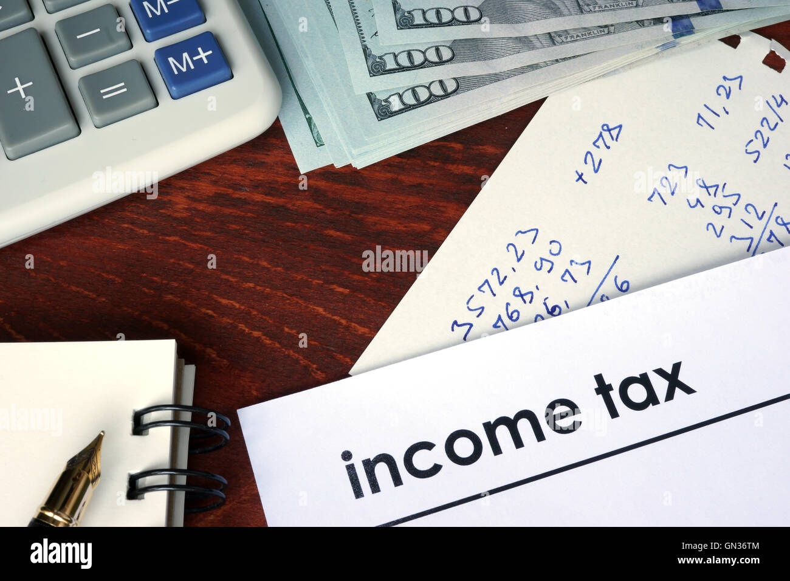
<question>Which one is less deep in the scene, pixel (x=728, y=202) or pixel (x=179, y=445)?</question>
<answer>Pixel (x=179, y=445).</answer>
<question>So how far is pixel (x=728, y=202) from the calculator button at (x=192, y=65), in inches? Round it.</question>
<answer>Approximately 5 inches.</answer>
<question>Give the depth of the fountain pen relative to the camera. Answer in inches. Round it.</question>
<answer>Approximately 7 inches.</answer>
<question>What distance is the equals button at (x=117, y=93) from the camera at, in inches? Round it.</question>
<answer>Approximately 8 inches.</answer>
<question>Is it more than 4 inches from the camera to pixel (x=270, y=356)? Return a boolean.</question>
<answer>True</answer>
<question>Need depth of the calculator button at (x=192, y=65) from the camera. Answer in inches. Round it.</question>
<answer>Approximately 8 inches.</answer>
